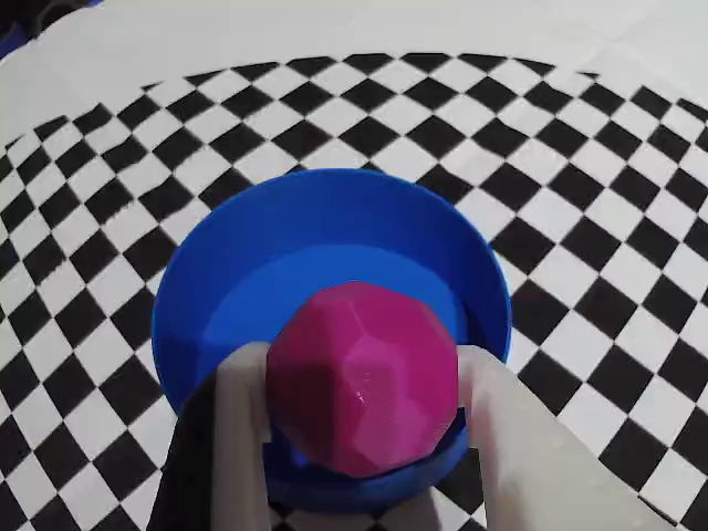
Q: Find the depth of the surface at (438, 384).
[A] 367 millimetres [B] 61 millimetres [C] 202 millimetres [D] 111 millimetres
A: [D] 111 millimetres
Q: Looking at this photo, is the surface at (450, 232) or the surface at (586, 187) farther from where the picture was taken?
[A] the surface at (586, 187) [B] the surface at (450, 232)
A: [A] the surface at (586, 187)
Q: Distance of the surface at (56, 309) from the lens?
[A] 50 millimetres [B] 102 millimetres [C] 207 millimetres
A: [C] 207 millimetres
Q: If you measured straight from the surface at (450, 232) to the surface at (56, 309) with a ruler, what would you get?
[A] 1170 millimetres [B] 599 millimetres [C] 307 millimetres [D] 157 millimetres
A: [D] 157 millimetres
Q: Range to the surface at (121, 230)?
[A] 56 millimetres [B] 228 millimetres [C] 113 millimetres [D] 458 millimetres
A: [B] 228 millimetres
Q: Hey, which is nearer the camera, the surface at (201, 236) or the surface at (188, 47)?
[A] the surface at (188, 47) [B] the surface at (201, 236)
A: [B] the surface at (201, 236)
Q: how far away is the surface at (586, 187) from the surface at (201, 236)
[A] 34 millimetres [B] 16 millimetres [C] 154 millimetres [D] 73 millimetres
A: [C] 154 millimetres
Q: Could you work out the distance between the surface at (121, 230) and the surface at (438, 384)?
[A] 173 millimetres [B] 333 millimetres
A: [A] 173 millimetres
